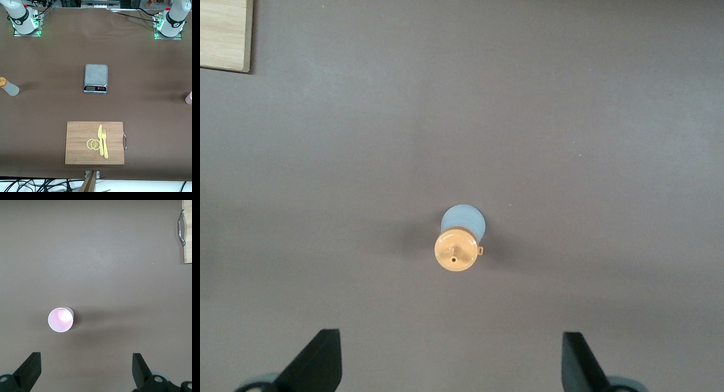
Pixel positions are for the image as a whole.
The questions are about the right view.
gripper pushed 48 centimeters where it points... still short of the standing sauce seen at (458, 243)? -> Nope
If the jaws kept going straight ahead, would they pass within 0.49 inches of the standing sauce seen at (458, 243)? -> Nope
